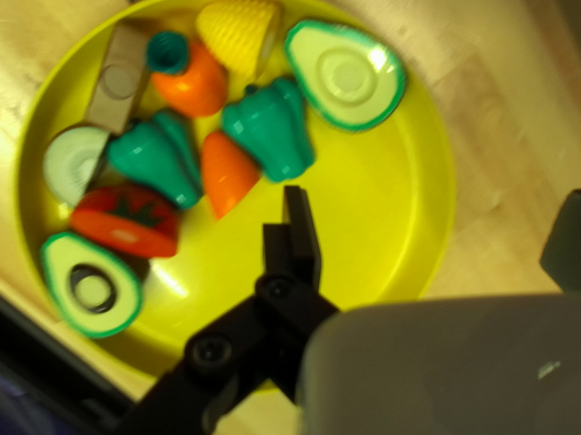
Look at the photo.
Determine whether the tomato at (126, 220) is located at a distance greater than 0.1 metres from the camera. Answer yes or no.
yes
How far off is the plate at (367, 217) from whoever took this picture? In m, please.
Depth: 0.283 metres.
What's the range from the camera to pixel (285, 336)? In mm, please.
That's 98 millimetres.
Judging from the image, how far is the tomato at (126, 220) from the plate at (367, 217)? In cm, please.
My estimate is 14.9 centimetres.
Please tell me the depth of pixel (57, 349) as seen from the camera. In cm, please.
The camera is 28.1 centimetres from pixel (57, 349).
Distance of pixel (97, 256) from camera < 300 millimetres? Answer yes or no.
yes
